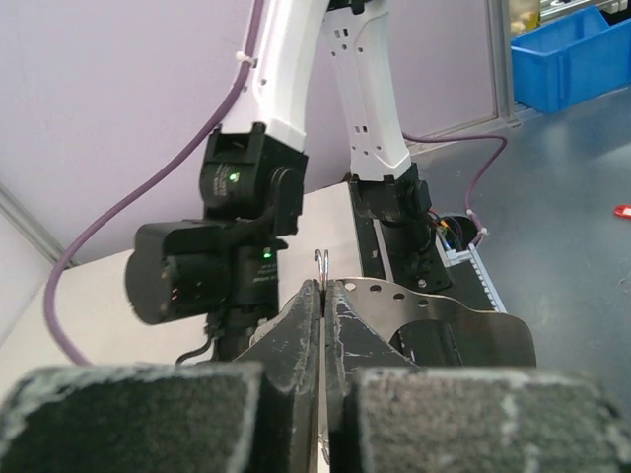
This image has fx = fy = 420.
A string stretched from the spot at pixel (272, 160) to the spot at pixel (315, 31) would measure 5.0 inches.
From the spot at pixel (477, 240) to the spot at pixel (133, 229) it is 29.3 inches.
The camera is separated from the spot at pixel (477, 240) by 23.1 inches.
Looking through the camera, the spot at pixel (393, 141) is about 19.4 inches away.
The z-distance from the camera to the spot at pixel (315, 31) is 14.1 inches.
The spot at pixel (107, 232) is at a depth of 38.2 inches.
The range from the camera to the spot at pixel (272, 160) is 12.7 inches.
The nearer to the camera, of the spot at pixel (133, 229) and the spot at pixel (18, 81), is the spot at pixel (18, 81).
